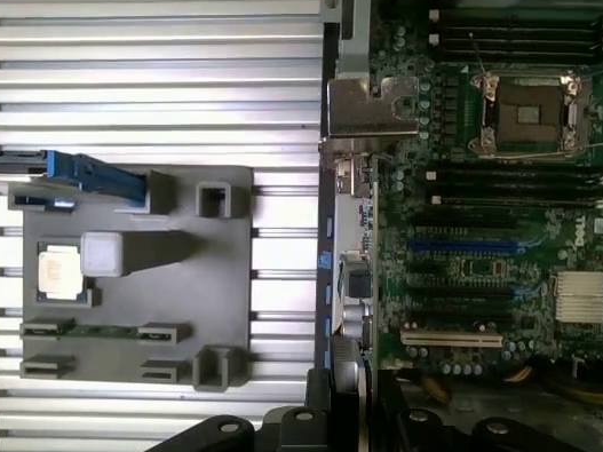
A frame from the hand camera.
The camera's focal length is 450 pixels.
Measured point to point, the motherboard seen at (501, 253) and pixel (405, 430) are 0.326 meters apart.
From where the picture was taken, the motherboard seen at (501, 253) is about 0.387 meters away.
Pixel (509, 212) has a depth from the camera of 0.386 meters.
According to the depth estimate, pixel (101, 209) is 0.429 meters from the camera.
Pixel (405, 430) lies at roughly 0.099 meters from the camera.
